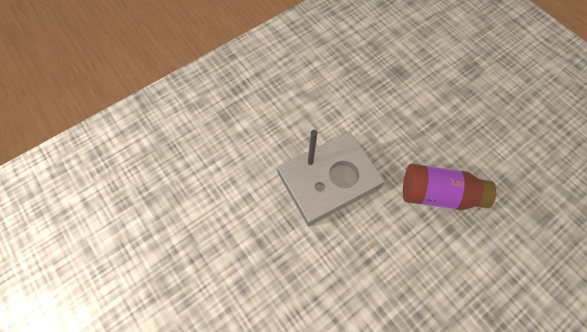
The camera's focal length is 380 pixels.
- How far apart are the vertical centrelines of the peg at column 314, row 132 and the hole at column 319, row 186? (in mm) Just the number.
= 31
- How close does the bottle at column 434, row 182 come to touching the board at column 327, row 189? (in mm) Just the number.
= 24
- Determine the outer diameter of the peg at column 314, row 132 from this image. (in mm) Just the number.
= 7
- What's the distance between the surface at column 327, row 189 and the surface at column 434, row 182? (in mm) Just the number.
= 110
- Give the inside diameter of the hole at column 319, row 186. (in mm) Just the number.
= 11
